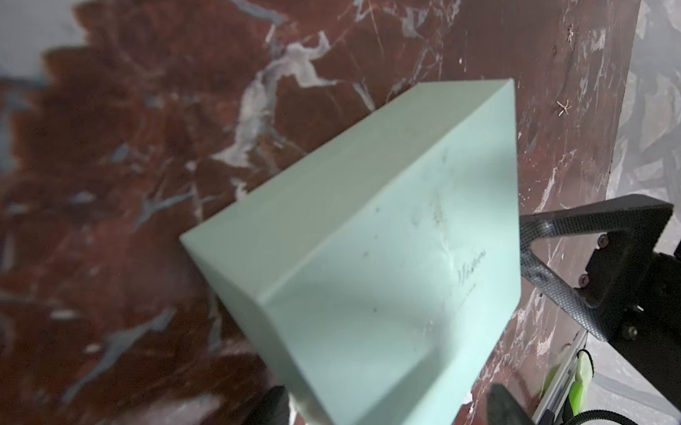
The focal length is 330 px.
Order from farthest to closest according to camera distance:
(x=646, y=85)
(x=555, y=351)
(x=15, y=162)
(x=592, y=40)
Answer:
(x=646, y=85) → (x=555, y=351) → (x=592, y=40) → (x=15, y=162)

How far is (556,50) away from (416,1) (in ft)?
0.513

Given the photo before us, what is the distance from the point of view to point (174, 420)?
0.284 ft

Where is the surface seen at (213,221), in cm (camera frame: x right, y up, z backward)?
(-2.8, -0.2, -8.1)

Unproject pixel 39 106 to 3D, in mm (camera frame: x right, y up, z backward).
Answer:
(-48, 16, -62)

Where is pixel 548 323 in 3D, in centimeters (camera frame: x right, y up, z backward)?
(22.2, -11.1, -32.9)

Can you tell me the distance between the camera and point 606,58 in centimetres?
30.3

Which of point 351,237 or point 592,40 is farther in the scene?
point 592,40

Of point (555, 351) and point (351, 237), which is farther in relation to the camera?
point (555, 351)

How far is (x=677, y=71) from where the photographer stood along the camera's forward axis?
0.391m

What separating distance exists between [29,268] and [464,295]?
0.096 m

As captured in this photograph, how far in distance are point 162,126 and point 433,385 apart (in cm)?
9.1

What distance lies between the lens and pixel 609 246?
5.59 inches

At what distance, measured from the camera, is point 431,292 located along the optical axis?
8.5 cm

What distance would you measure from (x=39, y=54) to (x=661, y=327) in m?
0.213

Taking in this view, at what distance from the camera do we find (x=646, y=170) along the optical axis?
1.428ft

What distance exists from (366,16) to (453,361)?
0.337ft

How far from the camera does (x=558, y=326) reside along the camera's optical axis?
1.202 feet

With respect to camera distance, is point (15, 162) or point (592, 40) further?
point (592, 40)

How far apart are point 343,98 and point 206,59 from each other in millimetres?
39

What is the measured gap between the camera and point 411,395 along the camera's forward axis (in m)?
0.088

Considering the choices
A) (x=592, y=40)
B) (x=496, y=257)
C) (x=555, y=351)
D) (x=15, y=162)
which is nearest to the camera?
(x=15, y=162)

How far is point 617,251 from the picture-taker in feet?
0.453
